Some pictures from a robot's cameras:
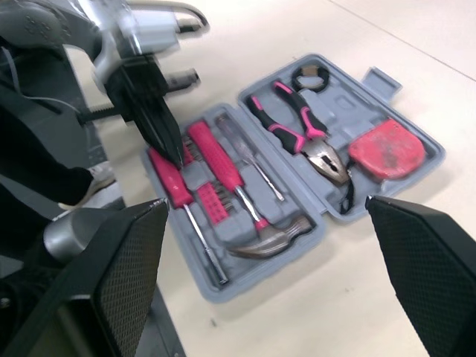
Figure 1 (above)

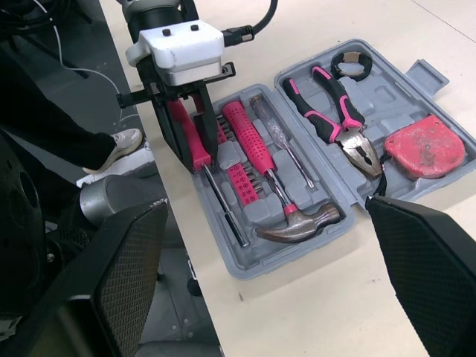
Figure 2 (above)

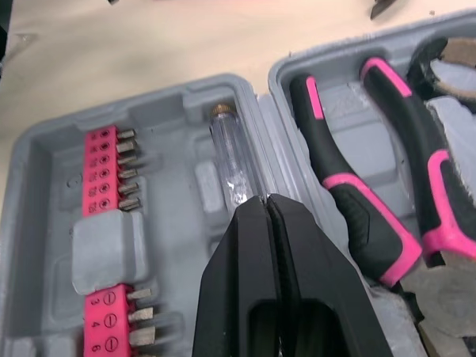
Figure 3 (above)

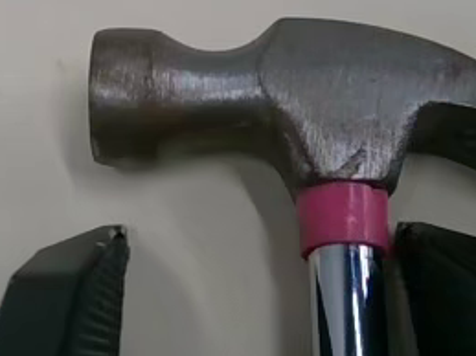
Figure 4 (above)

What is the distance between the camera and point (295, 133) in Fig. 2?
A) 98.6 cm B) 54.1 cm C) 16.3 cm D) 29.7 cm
D
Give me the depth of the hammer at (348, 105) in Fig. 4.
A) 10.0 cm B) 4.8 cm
A
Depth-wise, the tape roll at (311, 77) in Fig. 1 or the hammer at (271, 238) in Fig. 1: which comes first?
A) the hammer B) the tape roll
A
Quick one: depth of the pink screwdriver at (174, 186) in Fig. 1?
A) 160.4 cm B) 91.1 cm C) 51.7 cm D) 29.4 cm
D
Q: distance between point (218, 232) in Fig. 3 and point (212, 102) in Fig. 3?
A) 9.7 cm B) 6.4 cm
B
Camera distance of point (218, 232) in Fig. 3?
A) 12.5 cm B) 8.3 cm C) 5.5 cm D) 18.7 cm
A
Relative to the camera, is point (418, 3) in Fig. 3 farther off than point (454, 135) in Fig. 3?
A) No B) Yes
B
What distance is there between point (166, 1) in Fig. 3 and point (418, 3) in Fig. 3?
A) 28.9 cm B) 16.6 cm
B
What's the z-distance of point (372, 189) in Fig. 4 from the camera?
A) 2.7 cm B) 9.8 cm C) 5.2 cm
B
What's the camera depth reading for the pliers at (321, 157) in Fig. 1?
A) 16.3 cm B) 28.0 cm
B
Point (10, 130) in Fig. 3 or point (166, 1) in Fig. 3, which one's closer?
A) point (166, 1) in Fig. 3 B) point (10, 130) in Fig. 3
B
